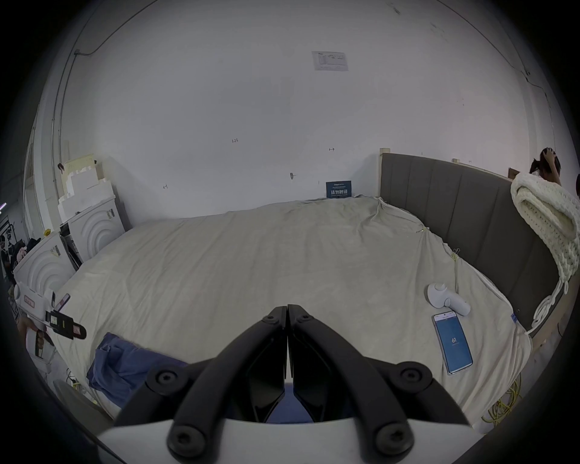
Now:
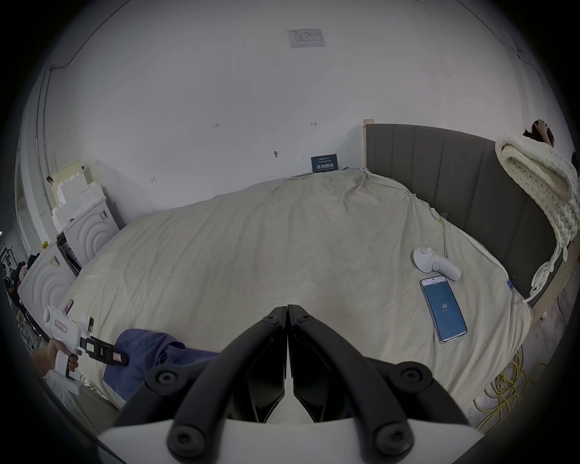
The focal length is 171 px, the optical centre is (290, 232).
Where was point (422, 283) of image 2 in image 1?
[434, 318]
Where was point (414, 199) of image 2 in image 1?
[428, 233]
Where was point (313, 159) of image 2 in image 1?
[328, 184]
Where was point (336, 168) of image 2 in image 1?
[350, 194]
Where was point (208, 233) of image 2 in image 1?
[220, 251]
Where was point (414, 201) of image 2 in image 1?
[427, 235]
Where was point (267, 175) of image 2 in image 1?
[281, 196]
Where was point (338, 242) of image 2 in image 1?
[355, 275]
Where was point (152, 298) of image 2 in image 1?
[158, 312]
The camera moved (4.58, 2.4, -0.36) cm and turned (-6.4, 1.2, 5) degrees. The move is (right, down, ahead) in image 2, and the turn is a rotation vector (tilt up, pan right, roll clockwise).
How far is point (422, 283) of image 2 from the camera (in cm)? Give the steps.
Same point in image 1: (434, 318)
Lens distortion: too large to triangulate
Depth ~ 29.3 cm
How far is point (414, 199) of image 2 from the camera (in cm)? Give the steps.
Same point in image 1: (428, 233)
Lens distortion: too large to triangulate
Depth ~ 51.8 cm
